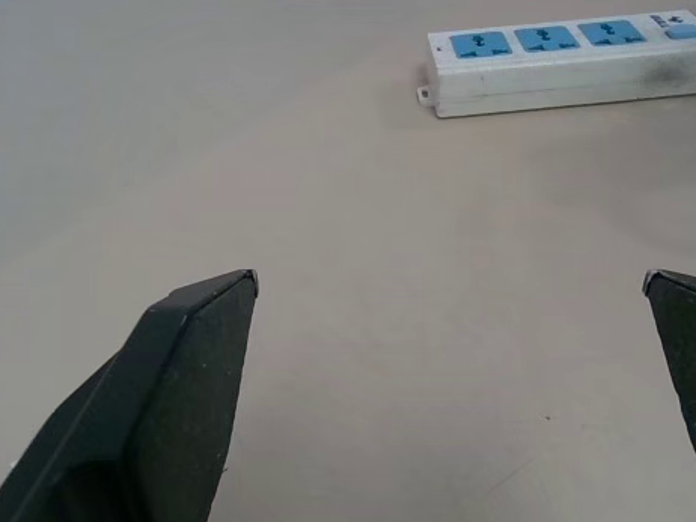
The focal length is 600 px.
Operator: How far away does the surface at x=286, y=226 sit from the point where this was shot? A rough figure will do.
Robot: The range from the camera to the surface at x=286, y=226 is 30 cm.
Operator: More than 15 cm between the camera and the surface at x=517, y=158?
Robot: Yes
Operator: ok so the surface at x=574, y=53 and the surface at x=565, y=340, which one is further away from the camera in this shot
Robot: Comparing the surface at x=574, y=53 with the surface at x=565, y=340, the object at greater depth is the surface at x=574, y=53.
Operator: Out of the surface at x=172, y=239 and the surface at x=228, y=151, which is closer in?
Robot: Comparing the surface at x=172, y=239 with the surface at x=228, y=151, the nearer to the camera is the surface at x=172, y=239.
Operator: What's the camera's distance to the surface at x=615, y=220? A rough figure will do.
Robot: Along the camera's viewing axis, the surface at x=615, y=220 is 28 cm out.
